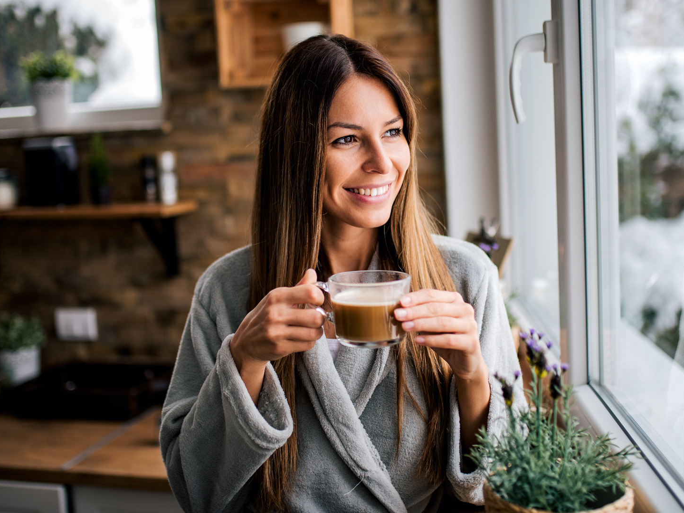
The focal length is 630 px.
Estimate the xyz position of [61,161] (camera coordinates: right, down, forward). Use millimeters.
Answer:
(-1139, -387, 2590)

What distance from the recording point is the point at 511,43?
212cm

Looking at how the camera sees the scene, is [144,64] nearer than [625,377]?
No

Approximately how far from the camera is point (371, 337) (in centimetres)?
92

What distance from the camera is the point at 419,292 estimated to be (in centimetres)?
93

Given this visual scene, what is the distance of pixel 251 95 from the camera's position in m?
2.52

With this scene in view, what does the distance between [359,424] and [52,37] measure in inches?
95.6

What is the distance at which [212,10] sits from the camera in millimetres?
2499

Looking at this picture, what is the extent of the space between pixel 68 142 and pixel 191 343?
5.51ft

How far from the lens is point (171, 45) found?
2.55 metres

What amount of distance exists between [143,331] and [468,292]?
1866 millimetres

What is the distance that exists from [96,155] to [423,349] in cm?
183

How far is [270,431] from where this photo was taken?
1.06 m

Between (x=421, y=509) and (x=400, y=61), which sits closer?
(x=421, y=509)

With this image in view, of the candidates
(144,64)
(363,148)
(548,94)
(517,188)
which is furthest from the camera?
(144,64)

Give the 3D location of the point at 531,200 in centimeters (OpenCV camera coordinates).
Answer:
(62, -18, 206)

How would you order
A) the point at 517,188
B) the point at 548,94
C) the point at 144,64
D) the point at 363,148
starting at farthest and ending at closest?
the point at 144,64 > the point at 517,188 > the point at 548,94 > the point at 363,148

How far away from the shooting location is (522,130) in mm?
2113

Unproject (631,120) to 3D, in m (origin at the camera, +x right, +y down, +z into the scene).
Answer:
(0.63, -0.30, 1.37)

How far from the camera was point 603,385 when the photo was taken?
129 cm

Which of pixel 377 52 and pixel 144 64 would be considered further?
pixel 144 64

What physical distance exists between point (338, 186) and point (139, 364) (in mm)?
1817

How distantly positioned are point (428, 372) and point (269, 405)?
32cm
